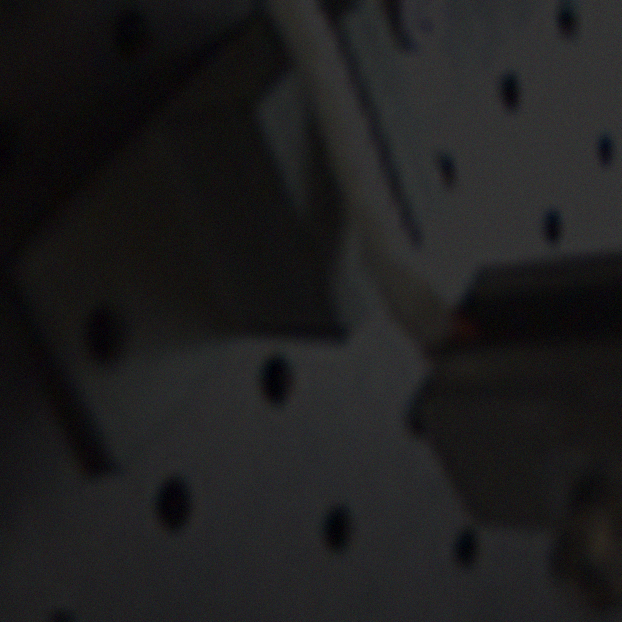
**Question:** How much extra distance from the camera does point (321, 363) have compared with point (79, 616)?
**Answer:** 30 mm.

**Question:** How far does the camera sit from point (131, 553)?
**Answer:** 167 mm.

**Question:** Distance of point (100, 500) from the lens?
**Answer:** 164 mm.

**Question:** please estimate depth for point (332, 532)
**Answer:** 203 mm.

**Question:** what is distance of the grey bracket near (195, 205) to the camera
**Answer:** 167 mm.

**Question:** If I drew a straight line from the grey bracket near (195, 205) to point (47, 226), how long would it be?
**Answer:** 24 mm.

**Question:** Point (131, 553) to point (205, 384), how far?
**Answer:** 24 mm.

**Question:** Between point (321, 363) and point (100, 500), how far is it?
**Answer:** 46 mm.

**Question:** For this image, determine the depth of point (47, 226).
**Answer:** 154 mm.

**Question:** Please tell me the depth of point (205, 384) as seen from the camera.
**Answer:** 176 mm.

